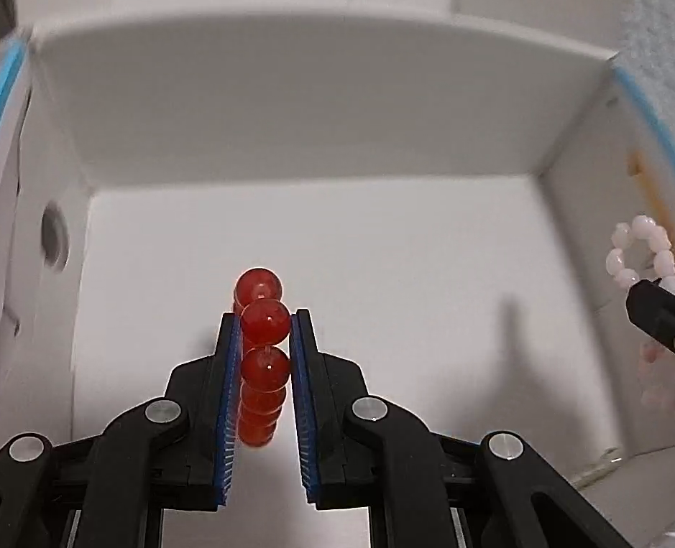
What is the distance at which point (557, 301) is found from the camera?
0.878 ft

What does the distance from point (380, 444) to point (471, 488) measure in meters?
0.02

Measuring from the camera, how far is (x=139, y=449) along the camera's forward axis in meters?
0.06

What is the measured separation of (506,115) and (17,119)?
0.861ft

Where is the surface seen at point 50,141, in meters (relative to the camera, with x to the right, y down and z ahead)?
(-0.136, -0.062, 0.173)

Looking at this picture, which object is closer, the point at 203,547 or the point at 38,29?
the point at 38,29

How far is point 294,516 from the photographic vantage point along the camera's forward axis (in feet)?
0.61

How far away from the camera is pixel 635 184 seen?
0.22m

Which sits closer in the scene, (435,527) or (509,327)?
(435,527)

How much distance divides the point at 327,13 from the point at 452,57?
0.07m

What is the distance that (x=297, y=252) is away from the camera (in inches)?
9.79

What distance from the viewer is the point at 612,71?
219mm

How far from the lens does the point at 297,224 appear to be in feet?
0.84

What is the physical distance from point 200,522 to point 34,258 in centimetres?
14.3

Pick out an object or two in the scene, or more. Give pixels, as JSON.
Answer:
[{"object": "red bead bracelet", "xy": [264, 363]}]

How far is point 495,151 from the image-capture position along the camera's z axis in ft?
0.91

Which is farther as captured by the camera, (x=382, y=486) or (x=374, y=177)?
(x=374, y=177)

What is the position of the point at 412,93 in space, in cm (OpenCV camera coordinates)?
(4.3, -9.5, 22.1)
